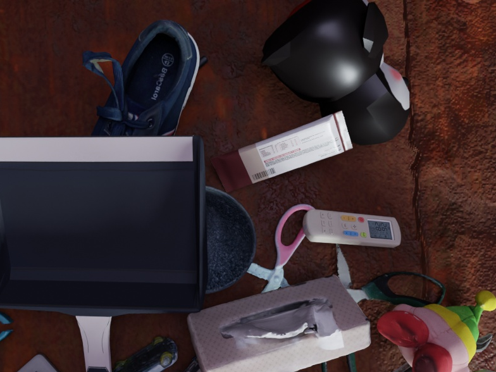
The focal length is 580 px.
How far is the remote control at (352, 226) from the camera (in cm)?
70.4
